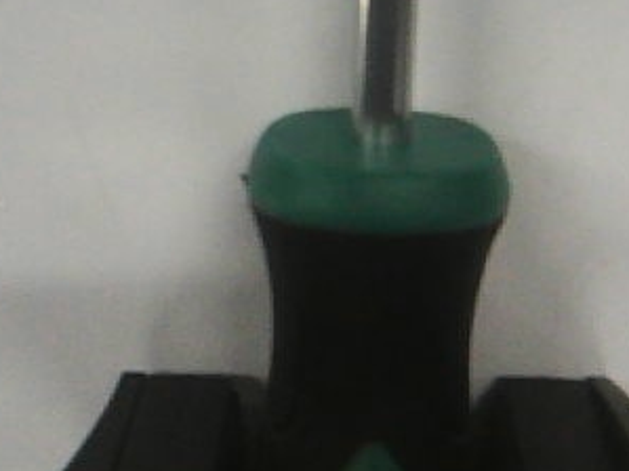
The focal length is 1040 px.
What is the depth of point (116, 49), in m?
0.121
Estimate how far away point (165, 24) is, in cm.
12.0
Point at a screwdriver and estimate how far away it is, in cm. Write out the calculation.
Location: (379, 196)
Edges: (255, 212), (503, 212)
Size in pixels = 503 - 255 = 248 px
Actual size ~ 2.3 cm
Distance from the camera = focal length * actual size / size in pixels = 1040 * 2.3 / 248 = 9.6 cm
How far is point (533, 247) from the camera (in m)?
0.126
